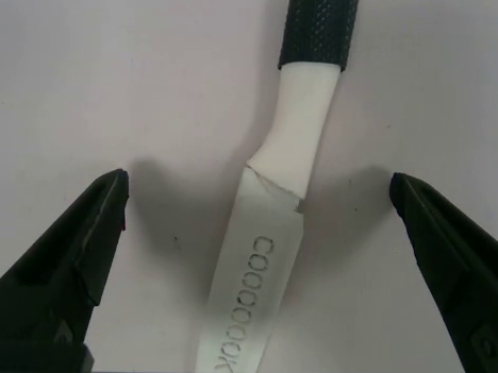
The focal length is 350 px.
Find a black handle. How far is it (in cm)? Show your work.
Location: (320, 19)
Edges: (285, 32), (352, 35)
Span in pixels = sqrt((352 - 285)^2 + (35 - 32)^2) = 67 px
Real span ≈ 2.4 cm
Depth = focal length * real span / span in pixels = 350 * 2.4 / 67 = 12.5 cm
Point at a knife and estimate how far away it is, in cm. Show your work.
Location: (262, 239)
Edges: (242, 176), (305, 194)
Span in pixels = sqrt((305 - 242)^2 + (194 - 176)^2) = 66 px
Real span ≈ 2.6 cm
Depth = focal length * real span / span in pixels = 350 * 2.6 / 66 = 13.8 cm
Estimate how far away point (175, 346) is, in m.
0.146
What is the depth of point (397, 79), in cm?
14.0
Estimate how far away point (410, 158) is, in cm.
14.1
